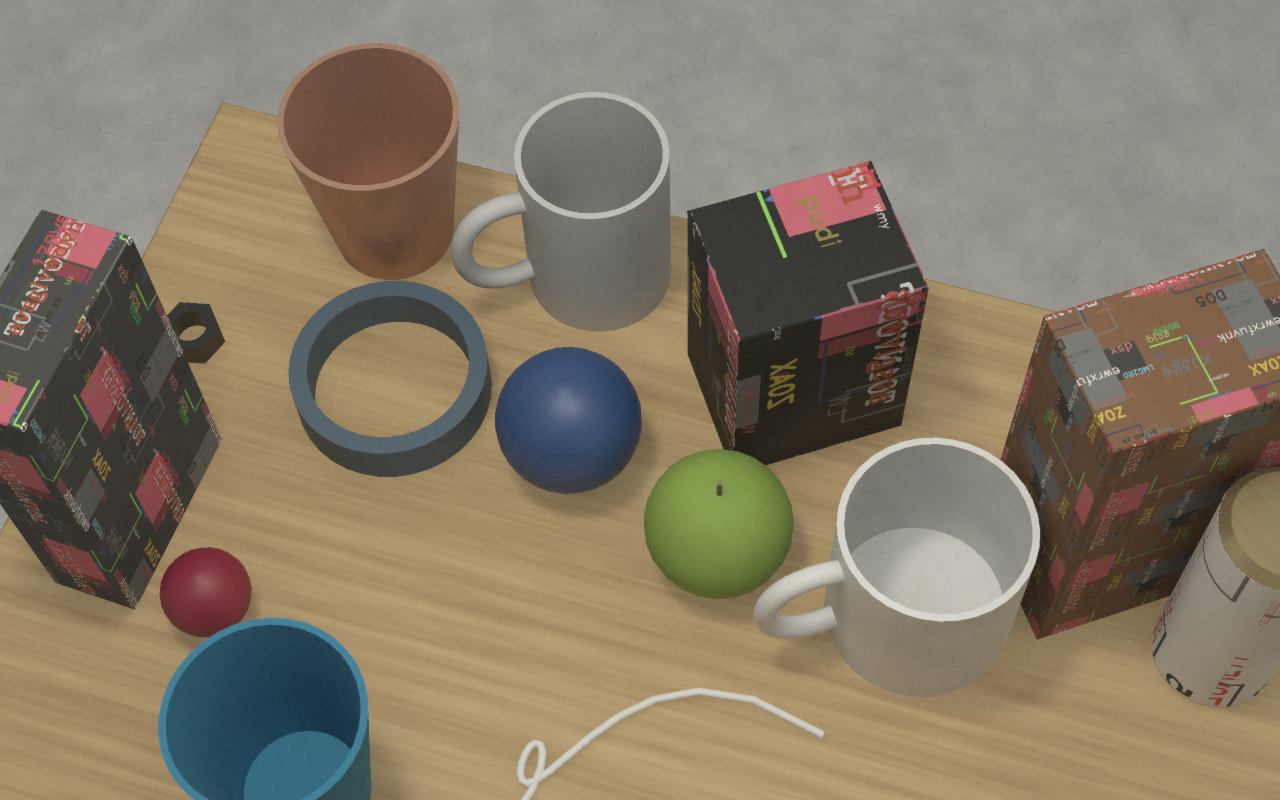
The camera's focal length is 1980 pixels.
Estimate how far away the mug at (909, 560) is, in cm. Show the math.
Physical size ≈ 11.4 cm
Opposite edges: (857, 673), (964, 443)
Apparent size = √((964 − 857)² + (673 − 443)²) = 254 px
Distance = focal length × physical size / apparent size = 1980 × 11.4 / 254 = 88.9 cm
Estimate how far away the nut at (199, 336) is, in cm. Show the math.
Physical size ≈ 3.0 cm
Opposite edges: (184, 302), (209, 358)
Apparent size = √((209 − 184)² + (358 − 302)²) = 61 px
Distance = focal length × physical size / apparent size = 1980 × 3.0 / 61 = 97.4 cm
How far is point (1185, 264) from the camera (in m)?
1.82
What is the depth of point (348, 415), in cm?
94.0
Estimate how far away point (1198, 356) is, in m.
0.74
